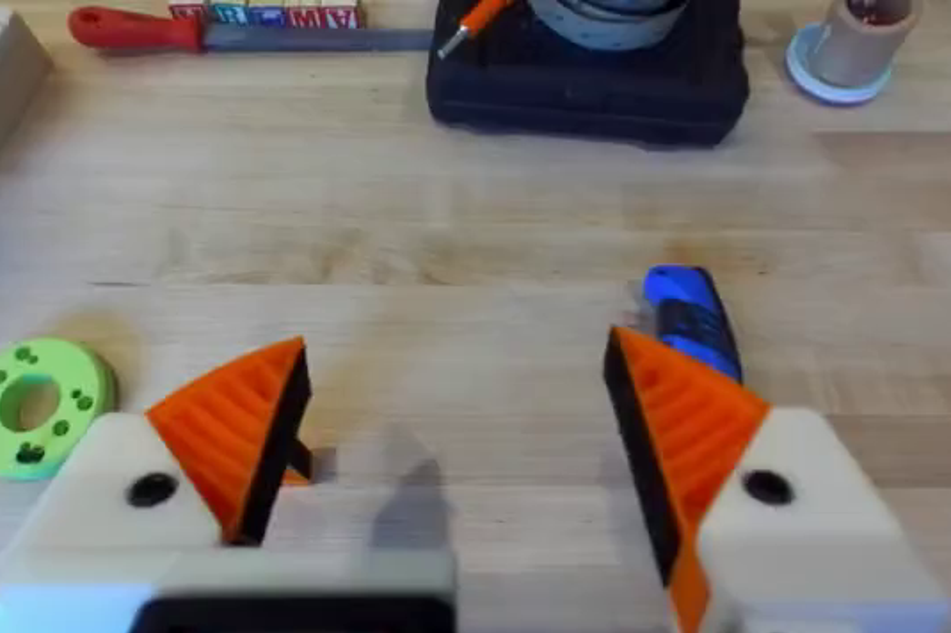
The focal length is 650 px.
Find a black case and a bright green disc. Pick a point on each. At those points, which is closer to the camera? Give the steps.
Black case: at (519, 80), depth: about 46.1 cm
Bright green disc: at (18, 454), depth: about 38.6 cm
Depths: 38.6 < 46.1
Closer: bright green disc
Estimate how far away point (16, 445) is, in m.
0.390
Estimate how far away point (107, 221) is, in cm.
47.8
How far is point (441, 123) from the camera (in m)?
0.516
